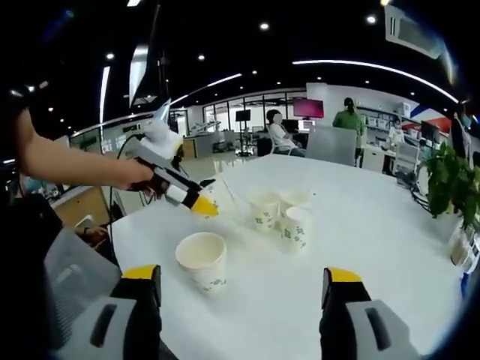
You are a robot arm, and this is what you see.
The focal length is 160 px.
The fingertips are 14 centimetres off the table.
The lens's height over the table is 25 centimetres.
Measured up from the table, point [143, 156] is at 22 centimetres.
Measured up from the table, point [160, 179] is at 18 centimetres.
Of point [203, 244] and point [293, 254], point [203, 244] is higher.
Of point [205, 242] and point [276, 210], point [276, 210] is lower.
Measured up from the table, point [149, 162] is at 21 centimetres.
